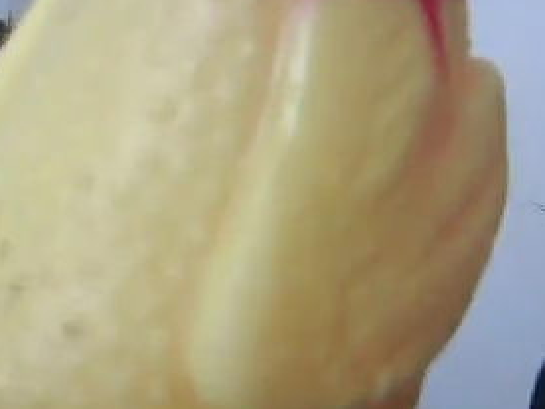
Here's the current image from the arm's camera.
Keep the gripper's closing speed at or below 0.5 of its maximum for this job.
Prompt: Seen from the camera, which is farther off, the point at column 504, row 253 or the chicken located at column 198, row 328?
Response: the point at column 504, row 253

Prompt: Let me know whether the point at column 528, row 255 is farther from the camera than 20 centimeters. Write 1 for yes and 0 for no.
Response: 1

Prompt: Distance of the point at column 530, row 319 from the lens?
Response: 41.3 centimeters

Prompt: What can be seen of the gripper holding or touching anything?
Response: No gripper fingers are clearly visible, so it can't be told whether it is holding anything.

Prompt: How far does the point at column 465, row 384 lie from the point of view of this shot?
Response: 45.4 centimeters

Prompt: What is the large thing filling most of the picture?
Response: A pale yellow, rubbery-looking object

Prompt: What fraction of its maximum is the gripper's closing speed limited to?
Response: 0.5 of maximum

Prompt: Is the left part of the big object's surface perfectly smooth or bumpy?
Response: Bumpy

